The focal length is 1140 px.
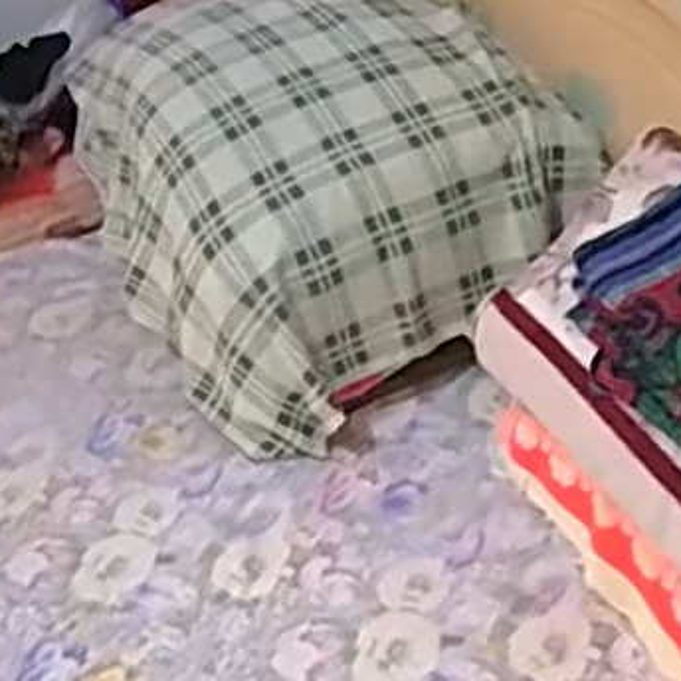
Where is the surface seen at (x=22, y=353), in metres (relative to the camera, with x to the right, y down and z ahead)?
(-0.483, 0.019, 1.767)

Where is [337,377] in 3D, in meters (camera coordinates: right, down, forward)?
(-0.003, 0.046, 1.457)

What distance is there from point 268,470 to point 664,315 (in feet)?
2.064

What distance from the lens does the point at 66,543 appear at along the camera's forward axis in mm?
1410

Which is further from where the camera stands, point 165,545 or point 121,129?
point 121,129

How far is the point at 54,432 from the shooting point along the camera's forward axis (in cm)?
161.4

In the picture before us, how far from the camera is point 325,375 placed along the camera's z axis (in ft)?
4.727

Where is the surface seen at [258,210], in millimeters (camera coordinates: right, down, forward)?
(-101, -161, 1416)

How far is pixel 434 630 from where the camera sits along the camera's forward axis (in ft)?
4.100

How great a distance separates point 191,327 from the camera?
4.890 ft

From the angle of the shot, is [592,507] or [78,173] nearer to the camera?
[592,507]

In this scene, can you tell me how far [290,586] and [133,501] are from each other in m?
0.256

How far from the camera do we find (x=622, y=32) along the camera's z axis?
1445 millimetres

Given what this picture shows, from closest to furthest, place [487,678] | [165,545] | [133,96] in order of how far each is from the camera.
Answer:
[487,678] → [165,545] → [133,96]

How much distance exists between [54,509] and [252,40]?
680 mm

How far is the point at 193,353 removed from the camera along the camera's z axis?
1.489 meters

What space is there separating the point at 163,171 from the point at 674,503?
0.808 m

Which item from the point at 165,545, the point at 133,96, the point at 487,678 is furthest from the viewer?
the point at 133,96

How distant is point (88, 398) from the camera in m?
1.673

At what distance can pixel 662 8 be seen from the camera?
1.300 meters

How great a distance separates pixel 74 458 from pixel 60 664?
1.093ft

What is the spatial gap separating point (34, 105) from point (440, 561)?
1.083 metres

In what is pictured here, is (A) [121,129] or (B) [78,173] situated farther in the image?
(B) [78,173]
